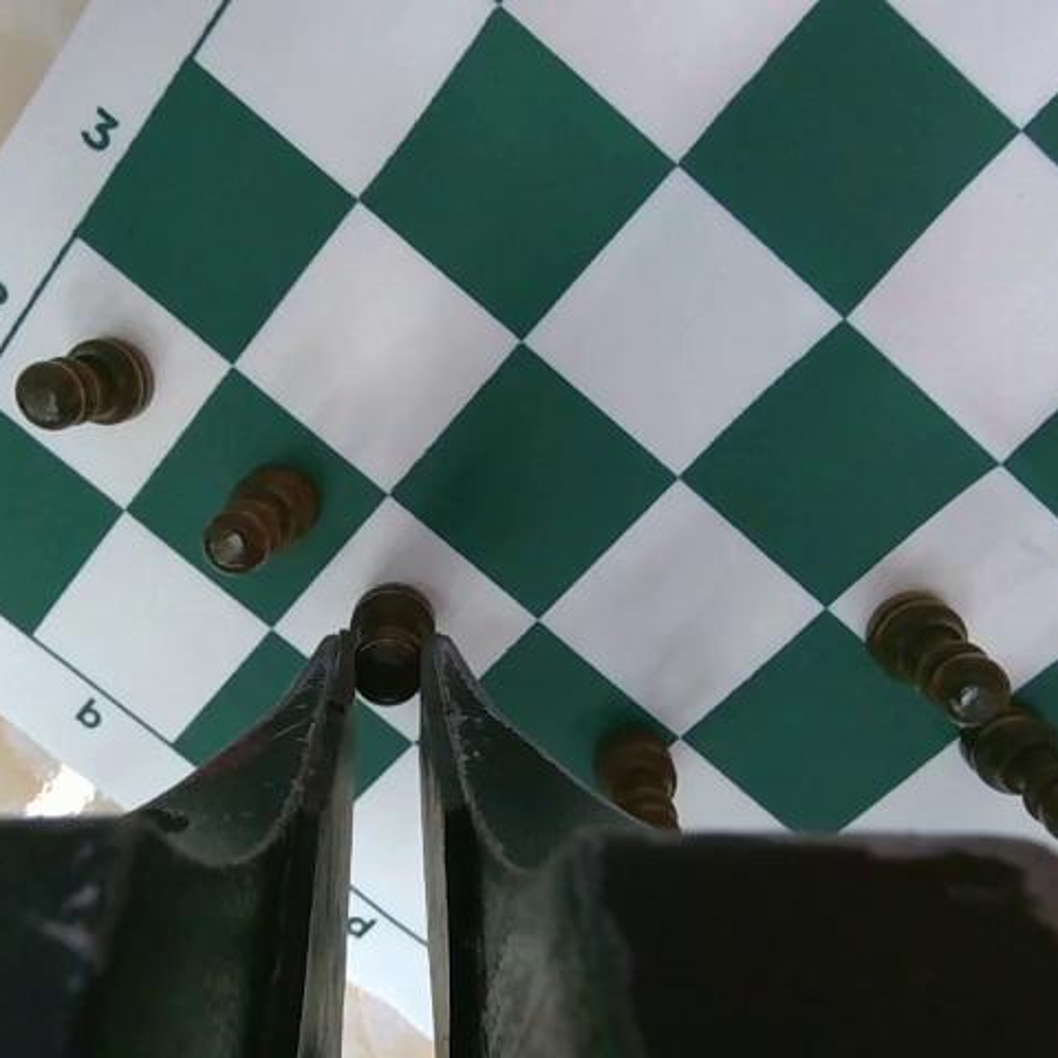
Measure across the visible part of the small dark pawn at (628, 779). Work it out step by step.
Real size ≈ 1.4 cm
Edges: (598, 781), (675, 778)
Size in pixels = sqrt((675 - 598)^2 + (781 - 778)^2) = 77 px
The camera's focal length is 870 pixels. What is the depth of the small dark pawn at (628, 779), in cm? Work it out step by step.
Depth = focal length * real size / size in pixels = 870 * 1.4 / 77 = 15.8 cm
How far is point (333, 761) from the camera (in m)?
0.092
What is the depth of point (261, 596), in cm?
17.1
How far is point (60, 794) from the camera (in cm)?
19.3
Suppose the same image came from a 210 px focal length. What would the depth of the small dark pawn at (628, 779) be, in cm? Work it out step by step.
Depth = focal length * real size / size in pixels = 210 * 1.4 / 77 = 3.8 cm
